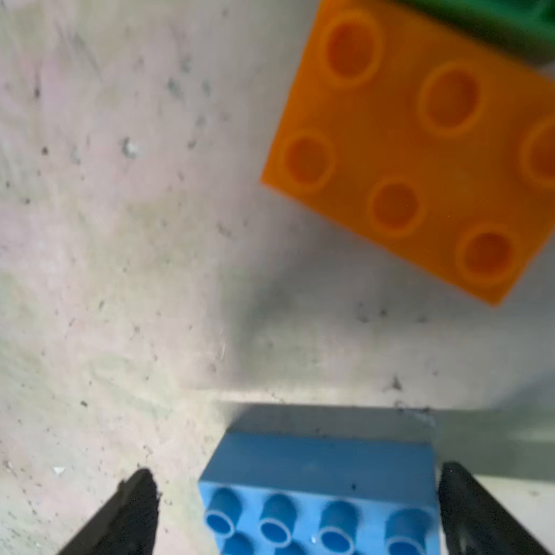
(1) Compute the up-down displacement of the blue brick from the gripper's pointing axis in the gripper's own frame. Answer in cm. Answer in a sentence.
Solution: For the arm to point straight at the blue brick, its up/down shift in the gripper's own frame is 0.5cm down.
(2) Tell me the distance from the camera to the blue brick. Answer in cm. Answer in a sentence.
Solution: The depth of the blue brick is 9.3cm.
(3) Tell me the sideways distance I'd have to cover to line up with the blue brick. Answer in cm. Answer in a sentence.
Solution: The left/right displacement of the blue brick relative to the tool tip is 0.7cm right.
